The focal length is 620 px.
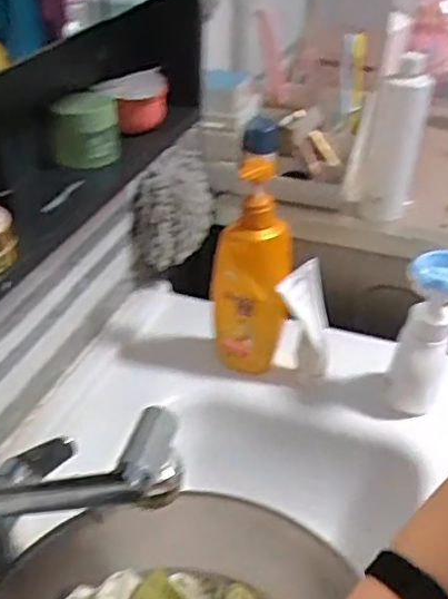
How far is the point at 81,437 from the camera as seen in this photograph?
70.8 centimetres

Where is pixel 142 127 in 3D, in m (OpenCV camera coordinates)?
(-0.089, -0.175, 0.705)

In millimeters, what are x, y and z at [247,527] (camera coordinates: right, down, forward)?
(23, 219, 570)

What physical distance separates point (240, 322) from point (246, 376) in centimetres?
8.5

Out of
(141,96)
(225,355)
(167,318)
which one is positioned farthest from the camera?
(167,318)

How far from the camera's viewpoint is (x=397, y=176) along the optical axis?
90.5cm

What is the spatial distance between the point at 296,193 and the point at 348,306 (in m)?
0.178

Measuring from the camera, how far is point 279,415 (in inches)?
31.38

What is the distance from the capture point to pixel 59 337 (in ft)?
2.497

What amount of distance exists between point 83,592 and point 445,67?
989 mm

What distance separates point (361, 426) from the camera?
77.4 cm

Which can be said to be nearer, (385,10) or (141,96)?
(141,96)

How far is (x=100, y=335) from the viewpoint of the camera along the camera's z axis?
0.852 meters

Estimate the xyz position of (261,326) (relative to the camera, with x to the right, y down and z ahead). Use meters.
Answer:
(0.047, 0.039, 0.808)

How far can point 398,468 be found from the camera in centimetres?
74.0

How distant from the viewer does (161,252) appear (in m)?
0.896

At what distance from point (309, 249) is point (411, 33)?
1.262 ft

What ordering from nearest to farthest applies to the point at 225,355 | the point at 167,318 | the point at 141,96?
1. the point at 141,96
2. the point at 225,355
3. the point at 167,318

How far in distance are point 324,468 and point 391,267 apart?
31.3 centimetres

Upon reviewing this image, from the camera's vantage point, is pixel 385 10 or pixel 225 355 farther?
pixel 385 10

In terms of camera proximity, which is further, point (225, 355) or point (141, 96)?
point (225, 355)

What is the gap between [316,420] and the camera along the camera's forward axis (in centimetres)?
78.7

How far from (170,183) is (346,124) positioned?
28.7 centimetres
